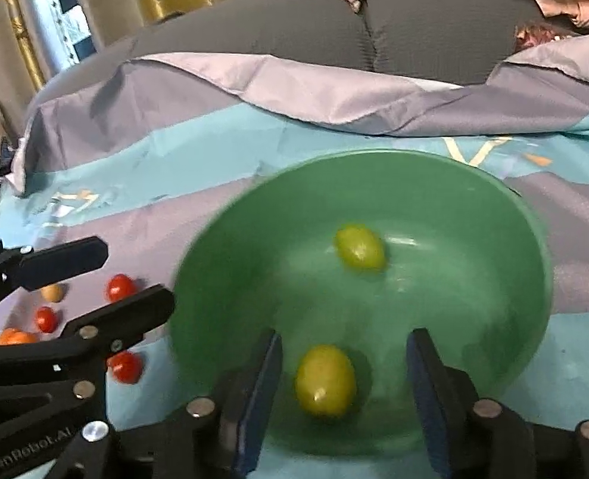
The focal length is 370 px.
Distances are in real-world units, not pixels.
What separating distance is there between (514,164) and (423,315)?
0.21 m

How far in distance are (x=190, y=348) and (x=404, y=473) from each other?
13.1 cm

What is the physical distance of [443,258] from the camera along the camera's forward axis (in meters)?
0.24

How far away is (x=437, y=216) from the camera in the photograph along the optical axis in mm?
238

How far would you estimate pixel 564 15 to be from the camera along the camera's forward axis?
36.0 cm

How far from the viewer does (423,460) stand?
159 millimetres

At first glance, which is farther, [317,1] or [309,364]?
[317,1]

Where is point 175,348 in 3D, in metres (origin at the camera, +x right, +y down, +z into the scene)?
(-0.061, 0.054, 0.172)

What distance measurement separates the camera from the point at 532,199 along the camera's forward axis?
27.6cm

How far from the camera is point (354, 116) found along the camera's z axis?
1.395 feet

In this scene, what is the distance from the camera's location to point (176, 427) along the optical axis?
70mm

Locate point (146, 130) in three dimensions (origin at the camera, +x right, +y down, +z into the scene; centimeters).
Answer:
(-26.2, -18.6, 58.1)

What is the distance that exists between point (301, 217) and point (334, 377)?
0.13 metres

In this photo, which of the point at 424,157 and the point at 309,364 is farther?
the point at 424,157

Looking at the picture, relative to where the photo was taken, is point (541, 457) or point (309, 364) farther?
point (309, 364)

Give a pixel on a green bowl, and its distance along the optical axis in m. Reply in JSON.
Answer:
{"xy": [525, 286], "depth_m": 0.160}

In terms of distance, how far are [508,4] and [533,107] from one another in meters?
0.20

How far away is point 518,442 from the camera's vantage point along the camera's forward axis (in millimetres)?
56
